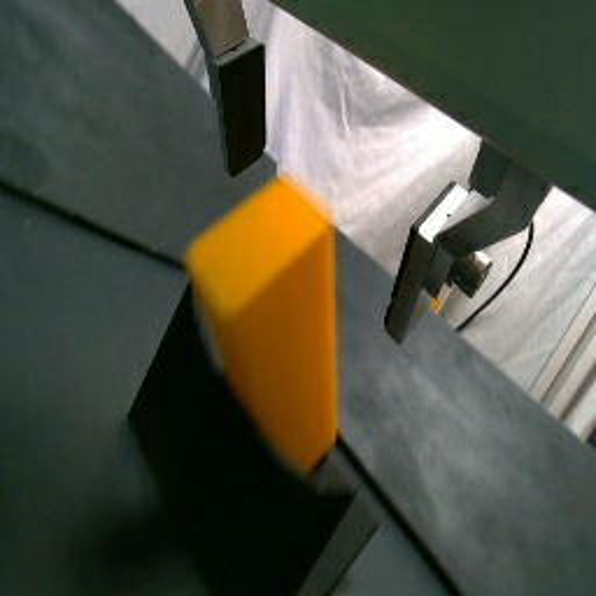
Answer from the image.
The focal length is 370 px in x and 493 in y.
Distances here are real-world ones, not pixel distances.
Prompt: What's the as-the-crow-flies distance from the spot at (105, 192) to the spot at (152, 215)?
Response: 5.8 centimetres

Prompt: Checking: how far is the spot at (152, 215) from my camera right now?
Response: 42.3 centimetres

Prompt: What is the Euclidean distance between the spot at (194, 483) and the spot at (331, 166)?
Response: 63.1 centimetres

Prompt: Nearer to camera: the spot at (194, 483), or the spot at (331, 166)?
Response: The spot at (194, 483)

Prompt: Taking depth into account, what's the distance between the spot at (136, 301) and the spot at (185, 578)?
Response: 20.8 centimetres

Prompt: Estimate the camera's range to the spot at (136, 301).
Response: 32.3 centimetres

Prompt: Which is closer to where the photo was taken from, the spot at (105, 192) or the spot at (185, 578)?
Response: The spot at (185, 578)

